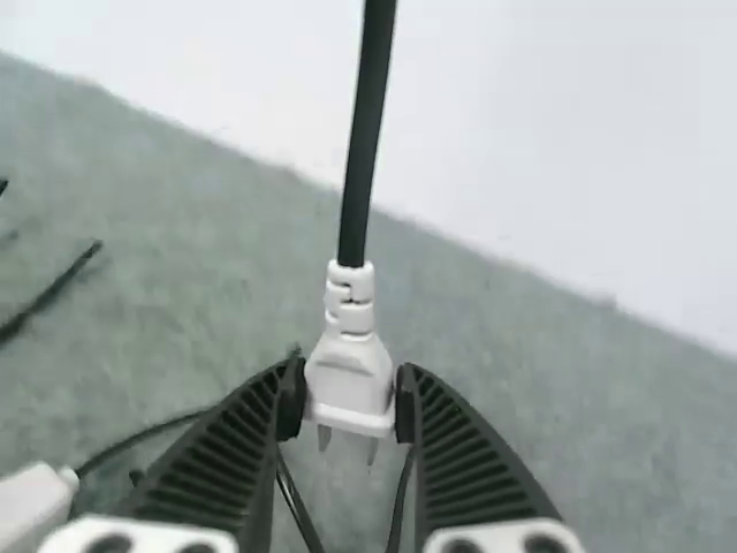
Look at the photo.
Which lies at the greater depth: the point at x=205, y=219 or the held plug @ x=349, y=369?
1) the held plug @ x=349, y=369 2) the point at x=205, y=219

2

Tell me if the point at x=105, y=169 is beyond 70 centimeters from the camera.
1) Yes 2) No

2

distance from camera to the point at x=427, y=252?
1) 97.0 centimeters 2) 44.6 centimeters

2

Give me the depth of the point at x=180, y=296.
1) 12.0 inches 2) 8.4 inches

1

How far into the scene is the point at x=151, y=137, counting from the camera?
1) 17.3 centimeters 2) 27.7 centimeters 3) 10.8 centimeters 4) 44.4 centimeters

4

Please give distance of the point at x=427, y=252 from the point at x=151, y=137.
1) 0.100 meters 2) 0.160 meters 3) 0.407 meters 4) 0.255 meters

4

